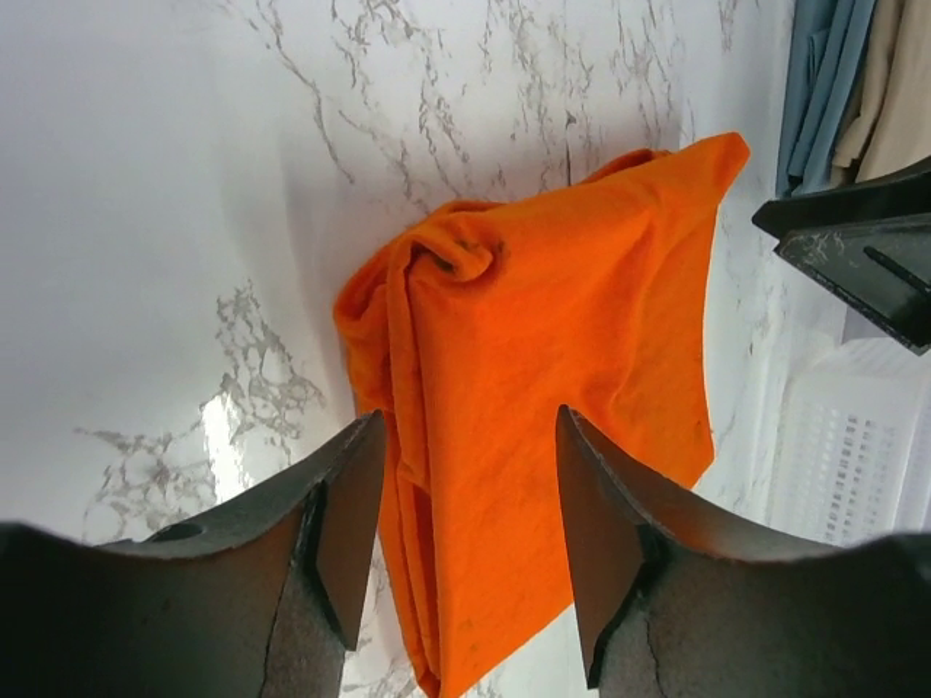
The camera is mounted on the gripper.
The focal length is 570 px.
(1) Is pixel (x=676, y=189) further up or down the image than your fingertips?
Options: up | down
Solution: up
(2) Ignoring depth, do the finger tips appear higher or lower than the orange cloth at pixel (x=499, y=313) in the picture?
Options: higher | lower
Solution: lower
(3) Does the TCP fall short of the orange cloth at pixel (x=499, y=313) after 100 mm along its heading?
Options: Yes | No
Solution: No
